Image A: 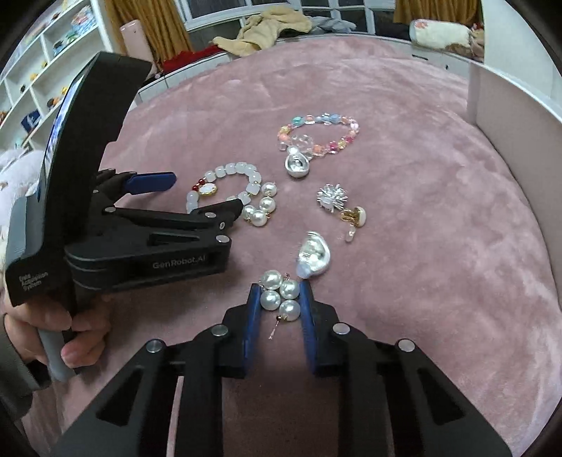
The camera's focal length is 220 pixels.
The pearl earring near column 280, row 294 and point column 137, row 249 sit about 7.4 centimeters from each other.
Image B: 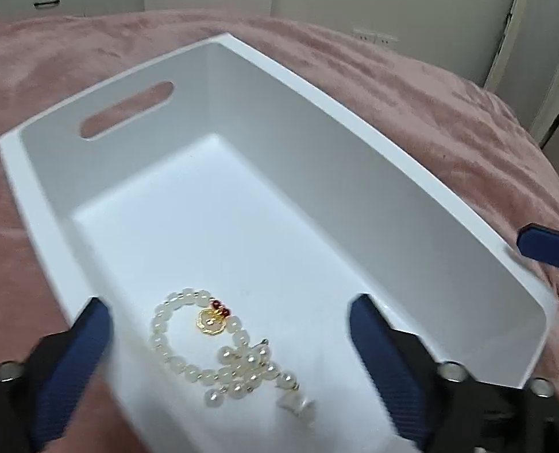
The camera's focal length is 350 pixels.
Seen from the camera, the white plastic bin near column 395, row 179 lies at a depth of 18.3 centimeters.
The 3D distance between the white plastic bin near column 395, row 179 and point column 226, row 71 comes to 14.9 centimeters.
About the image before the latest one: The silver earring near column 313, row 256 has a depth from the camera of 11.7 centimeters.
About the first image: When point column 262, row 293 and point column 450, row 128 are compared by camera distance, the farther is point column 450, row 128.
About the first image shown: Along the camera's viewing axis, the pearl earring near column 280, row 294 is 11.1 centimeters out.
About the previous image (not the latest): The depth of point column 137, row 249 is 7.5 centimeters.
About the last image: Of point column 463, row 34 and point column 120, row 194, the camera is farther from point column 463, row 34.
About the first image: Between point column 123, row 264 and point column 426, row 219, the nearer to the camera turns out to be point column 123, row 264.
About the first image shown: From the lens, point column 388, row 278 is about 9.9 centimeters away.
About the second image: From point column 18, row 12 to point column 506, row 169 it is 173.4 centimeters.
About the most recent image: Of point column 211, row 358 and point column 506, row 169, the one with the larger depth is point column 506, row 169.
